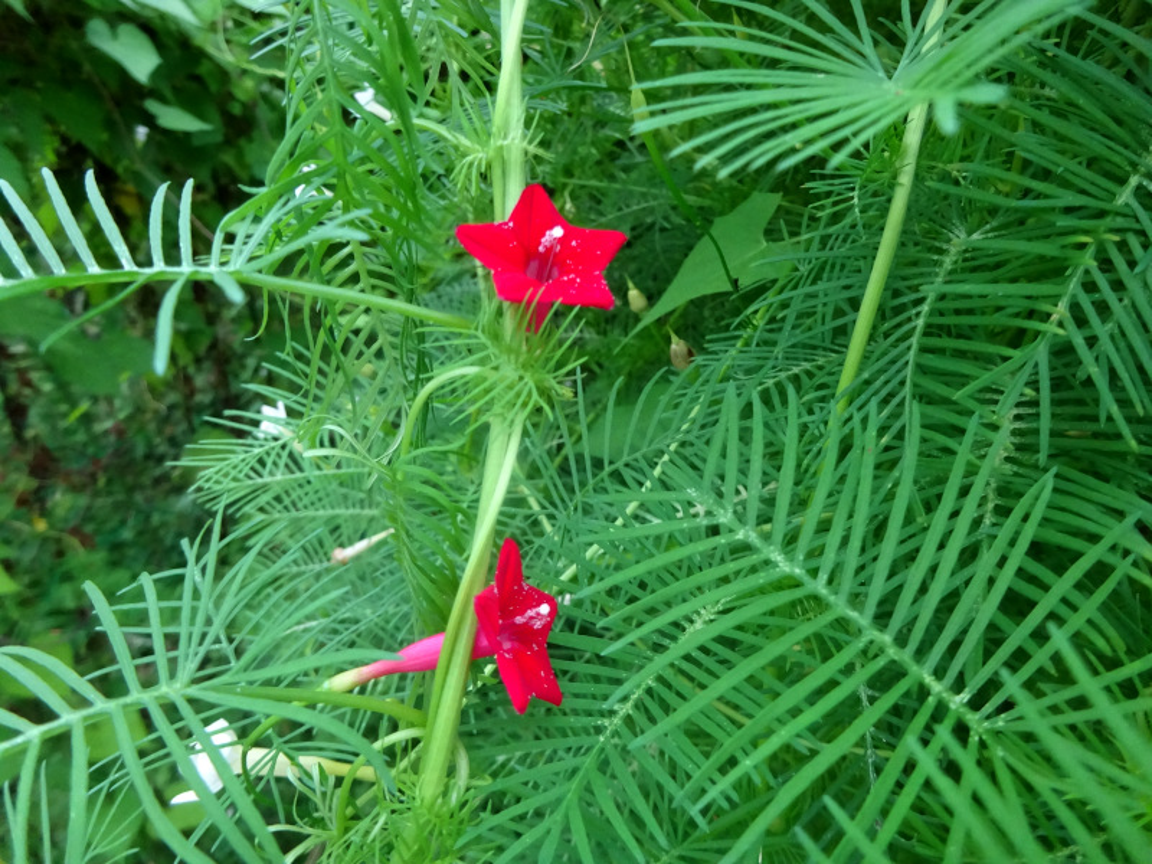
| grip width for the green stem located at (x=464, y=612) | 0.003 m |
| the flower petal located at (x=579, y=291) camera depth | 0.111 m |
